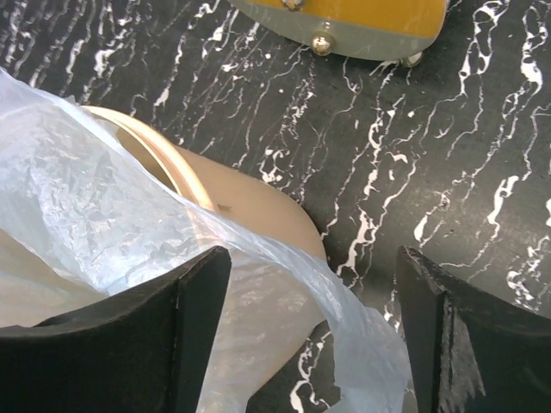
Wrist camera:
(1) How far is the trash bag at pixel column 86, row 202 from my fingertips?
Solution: Something like 12.4 centimetres.
